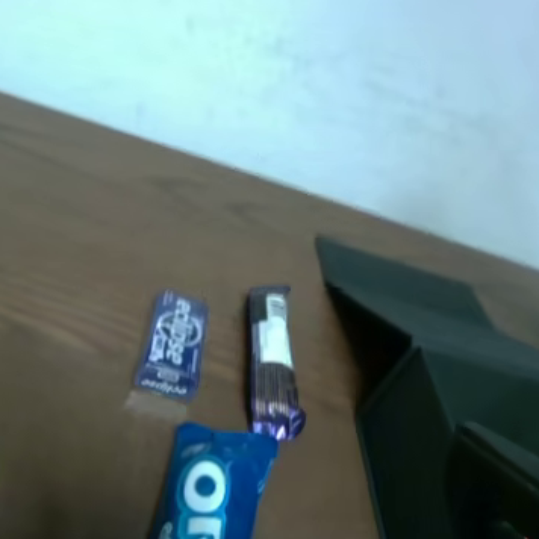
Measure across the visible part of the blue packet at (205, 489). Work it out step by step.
Physical size ~ 4.6 cm
Edge pixels: (167, 479), (258, 503)
Apparent size = sqrt((258 - 167)**2 + (503 - 479)**2) = 94 px
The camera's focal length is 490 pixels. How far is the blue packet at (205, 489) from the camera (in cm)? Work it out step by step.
Depth = focal length * physical size / apparent size = 490 * 4.6 / 94 = 24.0 cm
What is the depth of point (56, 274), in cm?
36.6
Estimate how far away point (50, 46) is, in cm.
57.0
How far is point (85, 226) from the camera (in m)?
0.42
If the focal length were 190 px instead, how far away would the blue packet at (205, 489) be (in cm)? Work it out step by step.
Depth = focal length * physical size / apparent size = 190 * 4.6 / 94 = 9.3 cm
